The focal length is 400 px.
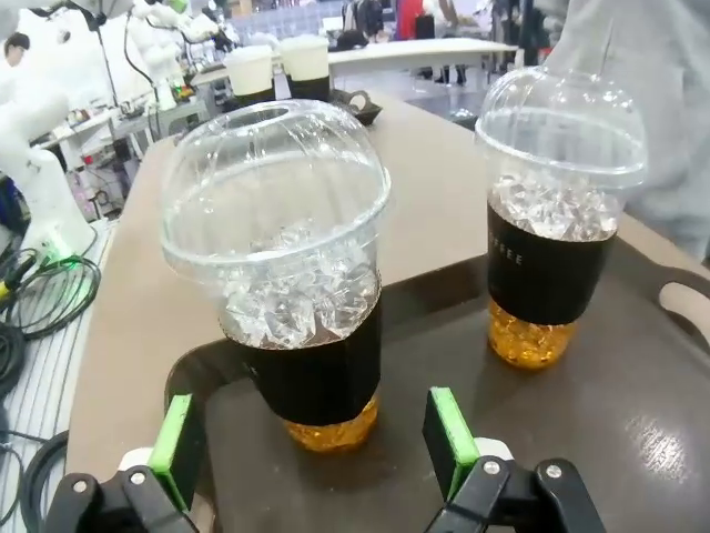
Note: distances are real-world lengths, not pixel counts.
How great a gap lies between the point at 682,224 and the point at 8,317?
1.164 metres

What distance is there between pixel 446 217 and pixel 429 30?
227.18 inches

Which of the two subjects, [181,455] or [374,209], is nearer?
[181,455]

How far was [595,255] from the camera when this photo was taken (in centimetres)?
17.6

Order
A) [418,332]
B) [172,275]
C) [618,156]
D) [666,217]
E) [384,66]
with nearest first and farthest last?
[618,156], [418,332], [172,275], [666,217], [384,66]

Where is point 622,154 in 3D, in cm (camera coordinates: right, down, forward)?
(11.9, -5.4, 14.6)

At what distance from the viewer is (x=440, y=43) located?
217.6 centimetres

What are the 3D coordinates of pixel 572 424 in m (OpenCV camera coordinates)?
(0.133, 0.090, 0.209)

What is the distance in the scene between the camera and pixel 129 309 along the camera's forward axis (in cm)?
35.6

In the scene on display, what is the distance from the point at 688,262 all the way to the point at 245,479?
43.3 cm

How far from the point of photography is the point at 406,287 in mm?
294

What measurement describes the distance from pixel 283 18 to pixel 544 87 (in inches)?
260.74

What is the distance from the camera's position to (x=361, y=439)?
22.1 centimetres

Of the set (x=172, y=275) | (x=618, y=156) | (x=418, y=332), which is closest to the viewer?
(x=618, y=156)

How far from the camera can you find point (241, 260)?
117 mm

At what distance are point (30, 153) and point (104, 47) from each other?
204.6 centimetres

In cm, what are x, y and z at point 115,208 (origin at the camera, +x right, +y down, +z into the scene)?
(-184.0, -52.3, 268.1)

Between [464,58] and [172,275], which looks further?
[464,58]

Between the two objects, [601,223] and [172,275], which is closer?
[601,223]

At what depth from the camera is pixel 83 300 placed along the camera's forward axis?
0.631m

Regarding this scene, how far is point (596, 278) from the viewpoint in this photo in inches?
7.54

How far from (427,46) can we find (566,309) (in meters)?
2.337

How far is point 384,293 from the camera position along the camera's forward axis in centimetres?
29.0
